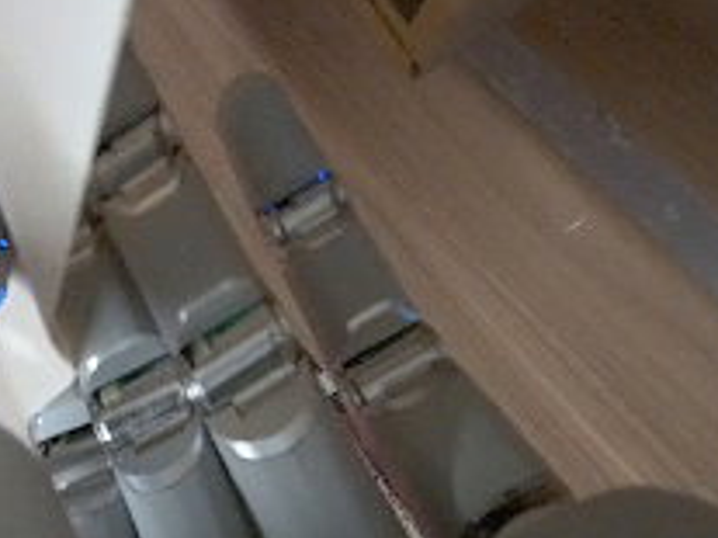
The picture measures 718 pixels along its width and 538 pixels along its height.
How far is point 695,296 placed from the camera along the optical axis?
25.8 centimetres

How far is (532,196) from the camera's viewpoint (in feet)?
0.948

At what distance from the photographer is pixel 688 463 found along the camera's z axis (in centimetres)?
29.1

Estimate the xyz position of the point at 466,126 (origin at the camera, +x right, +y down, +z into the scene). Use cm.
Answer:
(3.2, -4.3, 29.8)

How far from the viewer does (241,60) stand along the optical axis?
397mm

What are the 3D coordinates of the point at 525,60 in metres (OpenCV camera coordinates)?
(0.044, -0.054, 0.265)

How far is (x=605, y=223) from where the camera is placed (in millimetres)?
272

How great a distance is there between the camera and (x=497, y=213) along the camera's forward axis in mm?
305

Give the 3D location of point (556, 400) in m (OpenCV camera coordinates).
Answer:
(0.072, 0.049, 0.330)

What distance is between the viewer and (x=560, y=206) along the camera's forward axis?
0.922 ft

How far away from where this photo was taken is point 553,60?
0.847ft

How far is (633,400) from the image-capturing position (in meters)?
0.298
